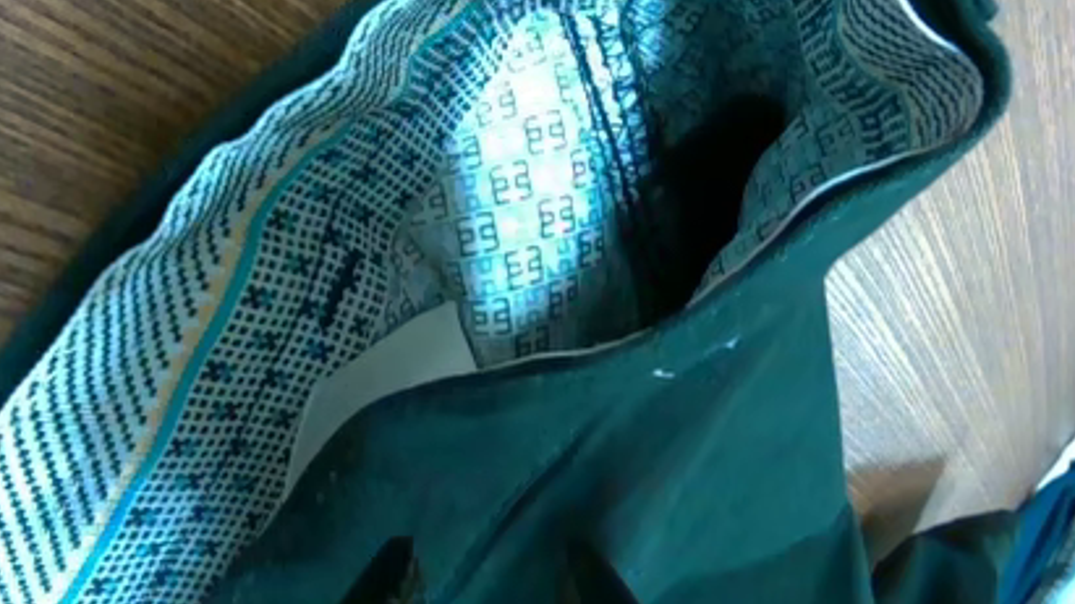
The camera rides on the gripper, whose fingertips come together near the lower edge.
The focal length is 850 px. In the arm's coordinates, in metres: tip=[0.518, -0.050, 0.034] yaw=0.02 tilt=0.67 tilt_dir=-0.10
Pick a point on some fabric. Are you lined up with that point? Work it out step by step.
Fabric: pixel (715, 22)
Where the gripper would land, going straight down: (339, 416)
Gap right in the image ≈ 0.055 m
Gap up in the image ≈ 0.049 m
Image right, in the arm's axes = (cos(yaw), sin(yaw)) = (cos(0.02), sin(0.02)) = (1.000, 0.020)
Image up, in the arm's axes = (-sin(yaw), cos(yaw)) = (-0.020, 1.000)
Move = gap right · image right + gap up · image up = 0.055 · (1.000, 0.020) + 0.049 · (-0.020, 1.000) = (0.054, 0.050) m
Goal = tip + move = (0.518, -0.050) + (0.054, 0.050) = (0.572, 0.000) m
Length of the move = √(0.054² + 0.050²) = 0.074 m
Lined up (within 0.02 m)? 0.074 ≥ 0.02, so no
